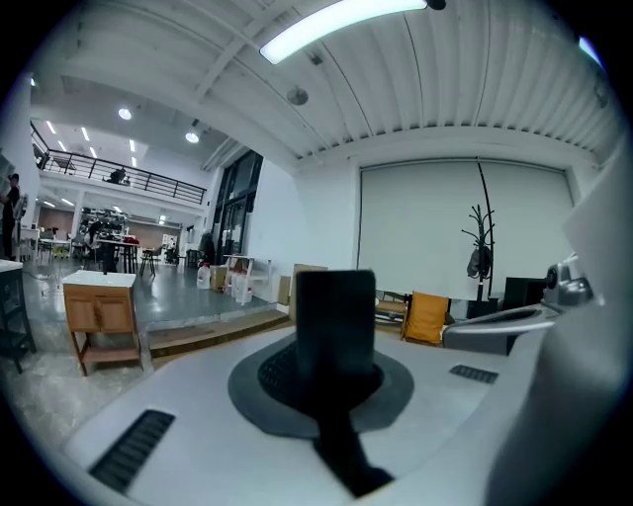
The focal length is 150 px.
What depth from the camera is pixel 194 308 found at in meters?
1.604

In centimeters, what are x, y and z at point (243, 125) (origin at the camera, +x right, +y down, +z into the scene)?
(-98.1, -174.6, 155.0)

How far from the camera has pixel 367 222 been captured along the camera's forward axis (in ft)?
6.776

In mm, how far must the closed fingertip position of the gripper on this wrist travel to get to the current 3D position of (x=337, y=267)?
1957

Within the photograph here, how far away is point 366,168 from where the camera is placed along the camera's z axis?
212.1 cm

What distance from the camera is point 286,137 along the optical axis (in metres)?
1.986

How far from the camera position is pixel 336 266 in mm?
2051

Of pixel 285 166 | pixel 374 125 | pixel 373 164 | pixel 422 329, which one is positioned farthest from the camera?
pixel 285 166

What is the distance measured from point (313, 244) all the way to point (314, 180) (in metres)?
1.128

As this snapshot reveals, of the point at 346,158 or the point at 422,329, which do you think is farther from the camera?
the point at 346,158

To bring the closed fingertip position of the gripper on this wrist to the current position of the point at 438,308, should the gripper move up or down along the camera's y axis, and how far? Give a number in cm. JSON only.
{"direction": "down", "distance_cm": 51.9}

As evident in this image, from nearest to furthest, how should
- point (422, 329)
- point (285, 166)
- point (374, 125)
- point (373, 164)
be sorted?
point (422, 329)
point (374, 125)
point (373, 164)
point (285, 166)

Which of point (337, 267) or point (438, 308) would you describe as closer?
point (438, 308)

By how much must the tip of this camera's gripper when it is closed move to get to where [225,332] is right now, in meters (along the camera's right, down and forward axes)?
(-1.007, 0.824, 1.276)

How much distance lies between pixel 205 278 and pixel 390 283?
3.315 meters

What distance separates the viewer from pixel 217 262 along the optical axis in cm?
467.9

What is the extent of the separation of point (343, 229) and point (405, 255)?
882 mm

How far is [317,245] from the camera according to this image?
224.8cm

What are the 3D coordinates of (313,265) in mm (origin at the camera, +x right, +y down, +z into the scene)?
(-45, 189, 2257)

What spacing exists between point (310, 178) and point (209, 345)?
277.0cm

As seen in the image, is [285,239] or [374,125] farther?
[285,239]

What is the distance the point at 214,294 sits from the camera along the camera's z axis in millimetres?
2381

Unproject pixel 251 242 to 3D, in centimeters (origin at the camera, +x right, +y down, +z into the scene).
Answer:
(-142.9, -23.1, 317.6)

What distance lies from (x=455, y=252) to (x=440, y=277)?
1.147ft

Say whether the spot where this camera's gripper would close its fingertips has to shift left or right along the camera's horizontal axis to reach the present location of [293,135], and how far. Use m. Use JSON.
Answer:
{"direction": "left", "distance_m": 0.356}

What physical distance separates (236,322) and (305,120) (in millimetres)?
2807

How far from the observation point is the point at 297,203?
257.2 centimetres
